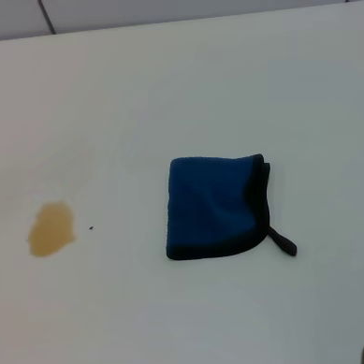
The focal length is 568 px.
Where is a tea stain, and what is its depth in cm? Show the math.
Location: (51, 229)
Edge pixels: (30, 230), (73, 227)
Apparent size = sqrt((73 - 30)**2 + (230 - 227)**2) = 43 px
Actual size ~ 4.6 cm
Distance = focal length * actual size / apparent size = 568 * 4.6 / 43 = 60.8 cm
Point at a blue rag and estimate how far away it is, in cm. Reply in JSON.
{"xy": [213, 209], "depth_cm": 59.7}
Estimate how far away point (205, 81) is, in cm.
72.2
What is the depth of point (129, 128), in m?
0.683
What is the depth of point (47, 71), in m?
0.755
